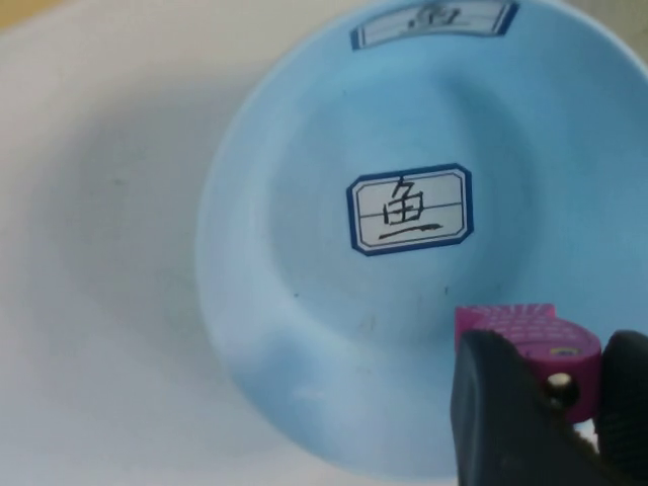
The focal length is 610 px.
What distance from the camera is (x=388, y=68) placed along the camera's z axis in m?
0.178

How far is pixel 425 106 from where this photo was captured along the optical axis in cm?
18.7

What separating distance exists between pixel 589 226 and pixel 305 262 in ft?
0.278

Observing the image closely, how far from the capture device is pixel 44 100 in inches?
7.05

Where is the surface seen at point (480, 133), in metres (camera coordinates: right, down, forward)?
(0.047, -0.036, 0.189)

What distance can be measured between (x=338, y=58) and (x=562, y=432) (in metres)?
0.117

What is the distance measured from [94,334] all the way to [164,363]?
0.023m

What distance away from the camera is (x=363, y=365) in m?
0.196

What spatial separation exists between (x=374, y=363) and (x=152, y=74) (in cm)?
11.1

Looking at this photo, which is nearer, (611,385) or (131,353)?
(611,385)

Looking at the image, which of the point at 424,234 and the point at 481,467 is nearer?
the point at 481,467

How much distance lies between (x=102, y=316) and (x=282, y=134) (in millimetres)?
79

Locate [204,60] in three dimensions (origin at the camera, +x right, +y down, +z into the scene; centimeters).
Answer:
(-3.6, -5.5, 18.1)

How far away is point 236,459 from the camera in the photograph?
0.676 feet

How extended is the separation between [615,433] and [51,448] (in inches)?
6.58

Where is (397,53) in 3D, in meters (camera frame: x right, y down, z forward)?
(0.020, -0.055, 0.172)

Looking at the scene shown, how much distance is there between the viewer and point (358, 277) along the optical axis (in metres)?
0.196

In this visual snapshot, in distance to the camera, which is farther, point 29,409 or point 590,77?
point 29,409

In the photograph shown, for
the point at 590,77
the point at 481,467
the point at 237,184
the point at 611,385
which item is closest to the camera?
the point at 481,467

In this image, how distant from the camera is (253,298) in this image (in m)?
0.190

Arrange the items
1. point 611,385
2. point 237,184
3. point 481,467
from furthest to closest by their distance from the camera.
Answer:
point 237,184
point 611,385
point 481,467

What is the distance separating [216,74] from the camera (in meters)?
0.182

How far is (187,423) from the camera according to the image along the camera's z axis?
0.202 meters
